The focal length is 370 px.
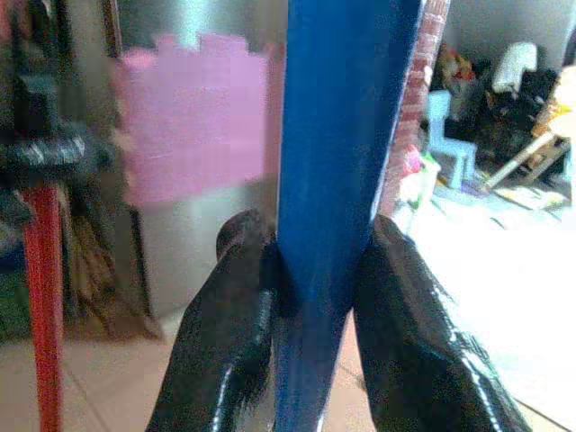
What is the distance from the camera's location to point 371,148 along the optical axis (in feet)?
0.213

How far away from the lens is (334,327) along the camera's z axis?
89 mm

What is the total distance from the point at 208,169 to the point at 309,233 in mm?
989

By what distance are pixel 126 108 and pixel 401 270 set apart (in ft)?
2.914

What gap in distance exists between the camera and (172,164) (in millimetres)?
934

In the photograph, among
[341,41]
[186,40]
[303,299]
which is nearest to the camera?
[341,41]

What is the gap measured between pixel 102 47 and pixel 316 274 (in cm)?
93.0

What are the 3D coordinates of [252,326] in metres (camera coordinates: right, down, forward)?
(-0.006, 0.019, 0.060)

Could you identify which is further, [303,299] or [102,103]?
[102,103]

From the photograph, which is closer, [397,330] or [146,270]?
[397,330]

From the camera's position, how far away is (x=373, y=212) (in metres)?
0.074

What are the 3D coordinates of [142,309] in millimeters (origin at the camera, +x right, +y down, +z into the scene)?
(-435, 295, 1088)

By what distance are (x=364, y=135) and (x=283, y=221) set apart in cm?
2.4

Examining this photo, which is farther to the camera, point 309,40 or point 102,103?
point 102,103

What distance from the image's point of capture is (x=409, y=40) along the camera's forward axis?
6.0 cm

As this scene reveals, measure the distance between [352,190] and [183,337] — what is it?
39 millimetres

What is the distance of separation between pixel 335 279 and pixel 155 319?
1.111 meters

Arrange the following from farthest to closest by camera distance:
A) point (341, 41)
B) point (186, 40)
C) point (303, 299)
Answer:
point (186, 40), point (303, 299), point (341, 41)

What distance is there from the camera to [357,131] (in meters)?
0.063

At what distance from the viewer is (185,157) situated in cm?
95.7

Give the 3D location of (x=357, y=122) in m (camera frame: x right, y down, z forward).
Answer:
(0.012, -0.015, 0.062)

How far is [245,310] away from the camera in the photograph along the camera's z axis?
62 mm

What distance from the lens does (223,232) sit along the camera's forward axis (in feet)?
0.286
